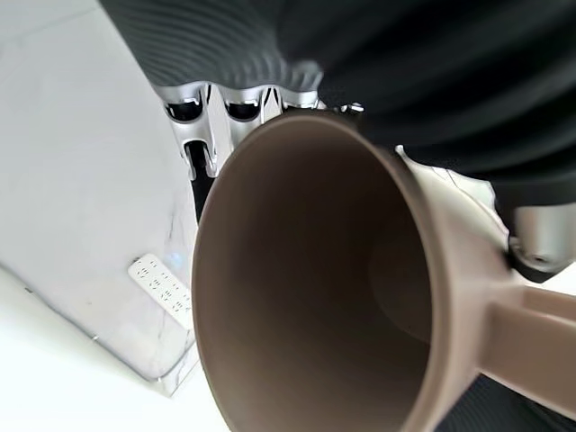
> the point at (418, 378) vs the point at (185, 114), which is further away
The point at (418, 378).
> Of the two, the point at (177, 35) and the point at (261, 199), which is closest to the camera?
The point at (177, 35).
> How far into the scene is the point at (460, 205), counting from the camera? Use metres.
0.076 m.
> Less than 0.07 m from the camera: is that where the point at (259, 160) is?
No.
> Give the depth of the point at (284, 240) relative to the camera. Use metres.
0.145 m.
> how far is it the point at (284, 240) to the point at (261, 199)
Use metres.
0.029 m.
